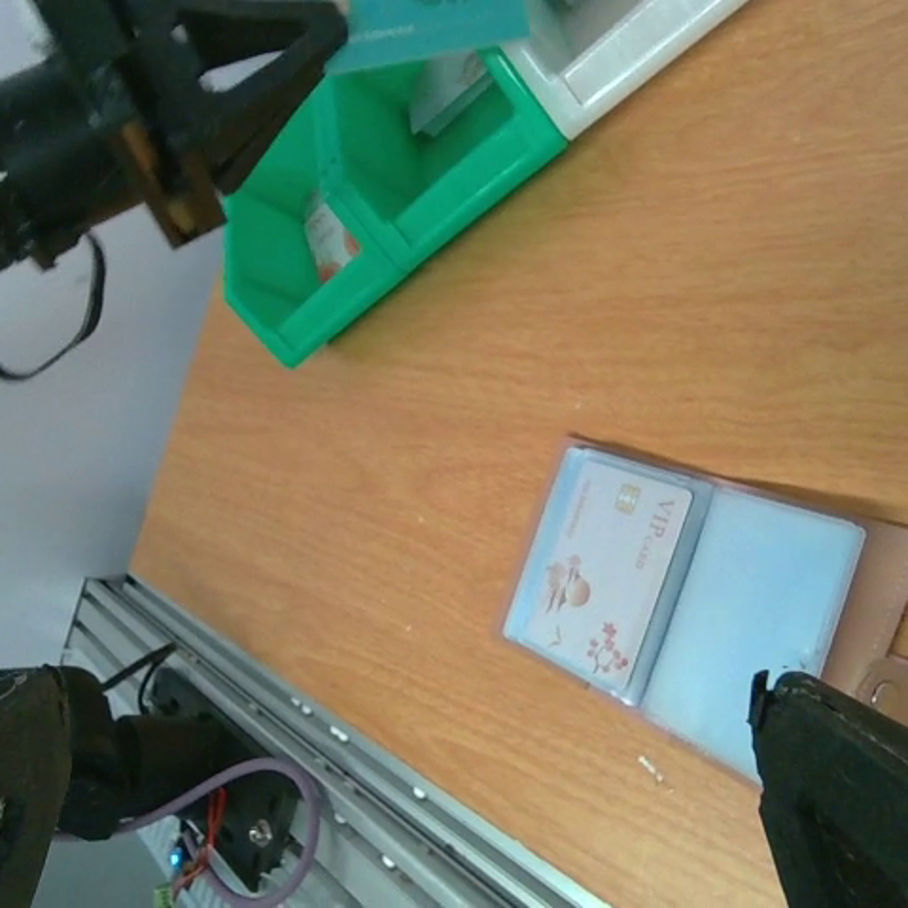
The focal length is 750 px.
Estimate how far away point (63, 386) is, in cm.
70.8
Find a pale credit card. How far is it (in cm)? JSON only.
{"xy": [611, 521], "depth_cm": 32.1}
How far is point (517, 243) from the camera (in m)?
0.423
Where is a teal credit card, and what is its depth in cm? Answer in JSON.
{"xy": [390, 29], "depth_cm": 29.1}
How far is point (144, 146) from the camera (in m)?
0.248
